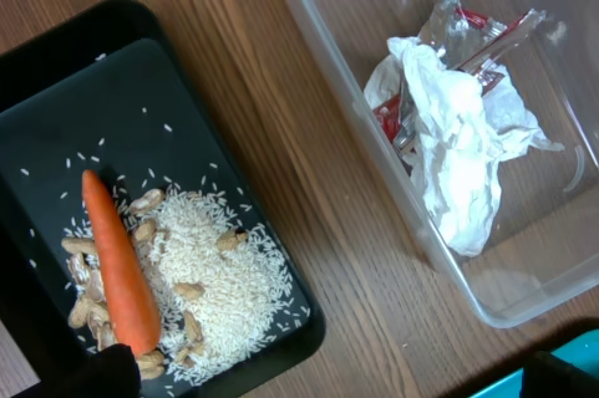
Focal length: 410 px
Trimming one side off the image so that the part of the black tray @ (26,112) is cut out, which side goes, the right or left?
Left.
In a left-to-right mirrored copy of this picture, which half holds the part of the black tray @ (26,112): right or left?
Right.
